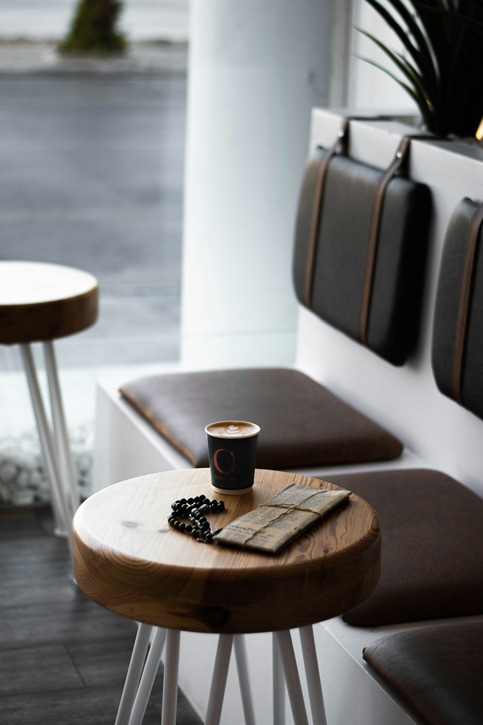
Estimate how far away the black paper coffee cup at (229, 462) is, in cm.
210.5
